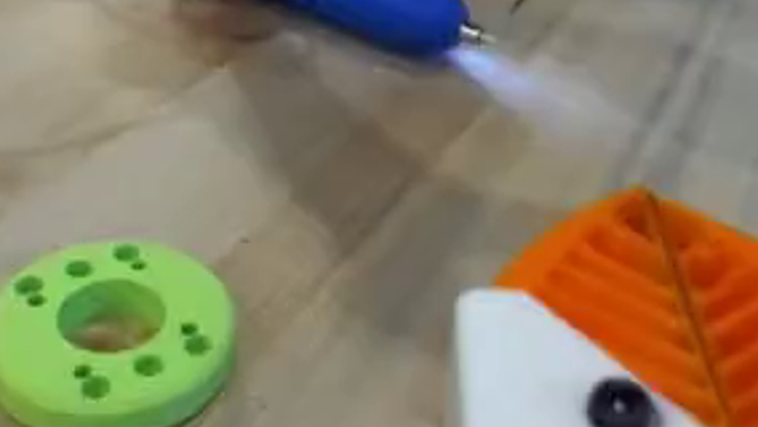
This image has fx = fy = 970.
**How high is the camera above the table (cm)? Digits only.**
28.4

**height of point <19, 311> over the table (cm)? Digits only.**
2.0

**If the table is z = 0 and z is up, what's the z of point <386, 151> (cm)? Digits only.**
0.0

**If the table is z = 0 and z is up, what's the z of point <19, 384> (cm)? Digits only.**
1.9

